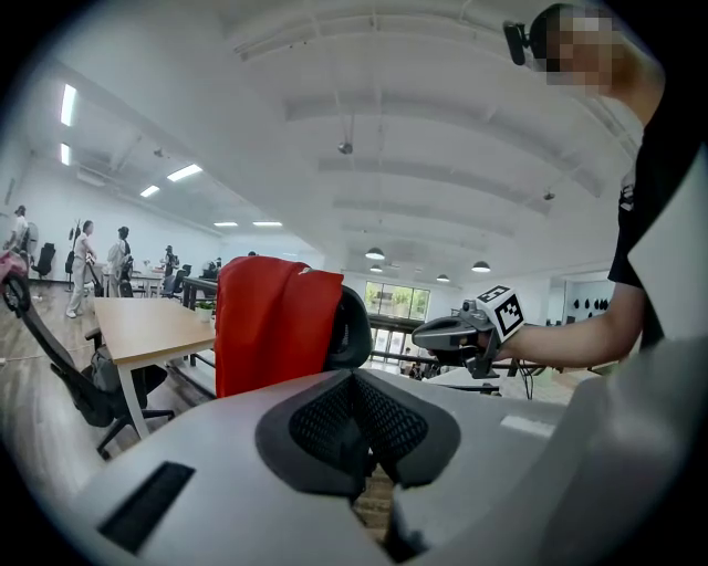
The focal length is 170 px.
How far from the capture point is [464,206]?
3548mm

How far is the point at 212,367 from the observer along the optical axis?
49.32 inches

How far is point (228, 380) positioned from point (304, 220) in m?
4.110

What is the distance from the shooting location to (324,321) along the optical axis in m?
0.225

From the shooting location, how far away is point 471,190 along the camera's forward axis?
3020 millimetres

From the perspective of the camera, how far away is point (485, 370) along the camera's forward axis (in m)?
0.231

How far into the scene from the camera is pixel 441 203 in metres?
3.708

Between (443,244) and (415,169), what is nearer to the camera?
(415,169)

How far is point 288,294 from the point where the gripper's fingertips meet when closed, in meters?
0.160

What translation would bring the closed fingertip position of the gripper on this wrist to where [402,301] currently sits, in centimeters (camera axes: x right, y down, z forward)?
(207.7, 68.3, 687.7)

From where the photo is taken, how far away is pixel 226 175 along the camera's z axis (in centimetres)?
151.4

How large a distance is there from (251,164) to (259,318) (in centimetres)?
268.9

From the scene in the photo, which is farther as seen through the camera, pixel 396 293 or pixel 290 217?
pixel 396 293

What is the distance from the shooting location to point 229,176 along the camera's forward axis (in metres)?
1.567

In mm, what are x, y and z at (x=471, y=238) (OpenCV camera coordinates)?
(3804, -1481, 4632)

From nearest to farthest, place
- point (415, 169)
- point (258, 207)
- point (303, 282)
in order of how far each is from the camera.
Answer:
point (303, 282), point (258, 207), point (415, 169)

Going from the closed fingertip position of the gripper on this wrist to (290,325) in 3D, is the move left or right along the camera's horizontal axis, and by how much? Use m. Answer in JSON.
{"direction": "left", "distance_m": 0.094}

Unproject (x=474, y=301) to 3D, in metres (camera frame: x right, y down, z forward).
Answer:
(0.227, 0.032, 0.274)

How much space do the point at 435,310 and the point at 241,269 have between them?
7.795m

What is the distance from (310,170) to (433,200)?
9.902 ft

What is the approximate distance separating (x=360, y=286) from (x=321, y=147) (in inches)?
206.66

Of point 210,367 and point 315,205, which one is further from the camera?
point 315,205

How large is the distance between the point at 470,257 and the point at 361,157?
5.439 m

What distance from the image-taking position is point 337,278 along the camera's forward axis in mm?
256

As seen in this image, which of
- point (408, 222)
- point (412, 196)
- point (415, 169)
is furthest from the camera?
point (408, 222)

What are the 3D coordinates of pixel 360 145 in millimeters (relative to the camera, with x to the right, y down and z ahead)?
(122, -2563, 2561)

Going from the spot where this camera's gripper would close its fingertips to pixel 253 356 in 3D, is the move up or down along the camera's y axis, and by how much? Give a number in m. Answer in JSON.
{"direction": "down", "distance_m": 0.038}
